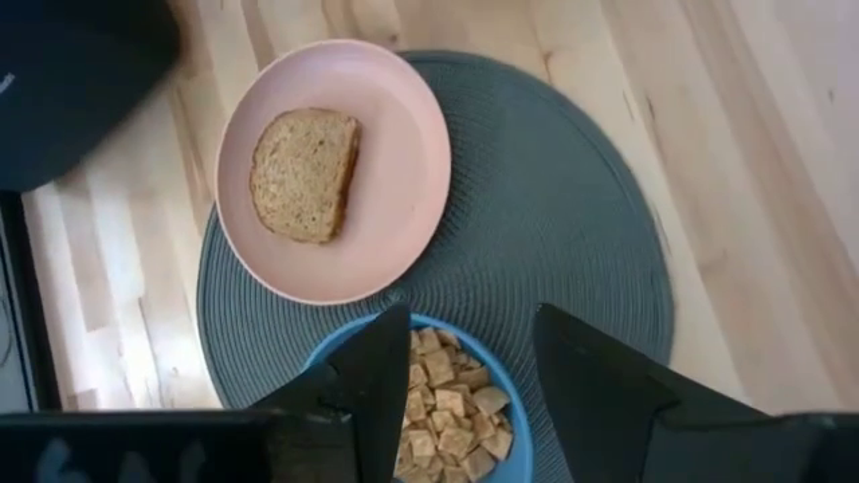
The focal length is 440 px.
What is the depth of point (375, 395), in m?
0.068
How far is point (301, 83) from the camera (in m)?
0.339
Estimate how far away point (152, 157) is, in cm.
40.4
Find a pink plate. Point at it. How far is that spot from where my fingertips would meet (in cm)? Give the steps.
Where the fingertips would meet: at (473, 321), depth ≈ 11.0 cm
Pink plate: at (344, 75), depth ≈ 33.2 cm
Forward = object depth - fingertip depth = 33.2 - 11.0 = 22.2 cm
Right of the fingertips ≈ -7.8 cm
Down from the fingertips ≈ -15.0 cm
Straight-line distance = √(forward² + right² + down²) = √(22.2² + (-7.8)² + (-15.0)²) = 27.9 cm
